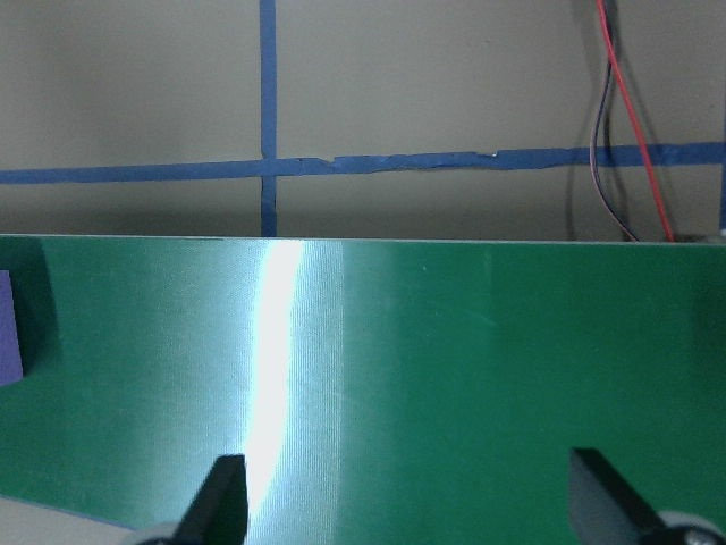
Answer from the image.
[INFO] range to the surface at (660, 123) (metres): 0.247
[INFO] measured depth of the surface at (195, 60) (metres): 0.323
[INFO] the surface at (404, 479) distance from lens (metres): 0.225
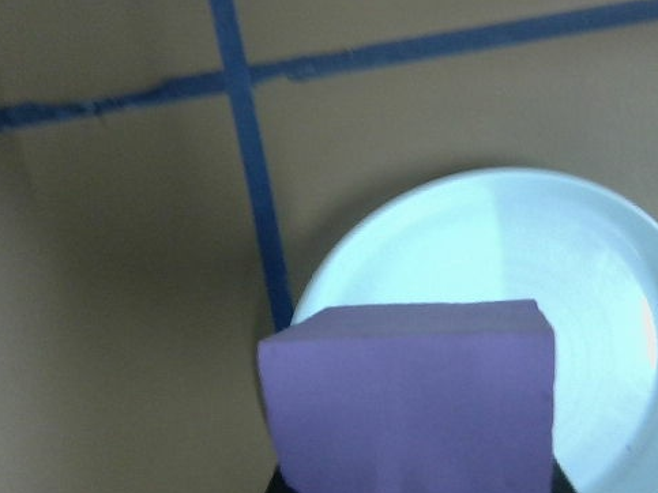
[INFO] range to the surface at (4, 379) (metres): 0.291
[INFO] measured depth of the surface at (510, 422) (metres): 0.122
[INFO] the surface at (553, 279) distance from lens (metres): 0.275
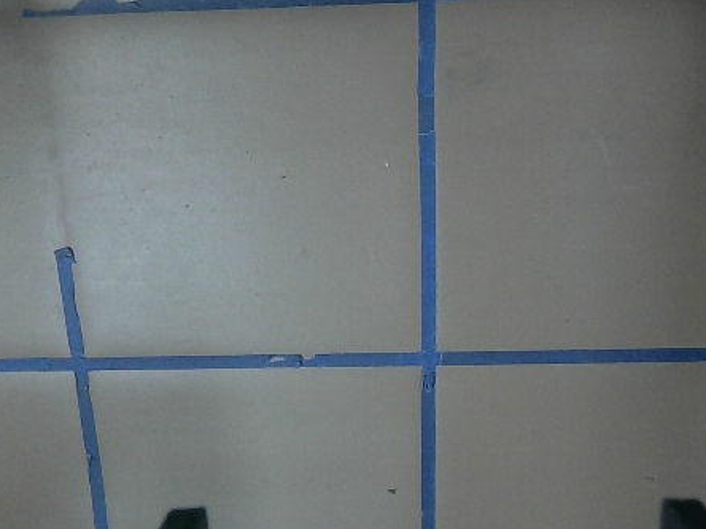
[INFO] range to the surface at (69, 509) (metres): 0.565
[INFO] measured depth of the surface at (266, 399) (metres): 0.528
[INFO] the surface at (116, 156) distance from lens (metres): 0.484
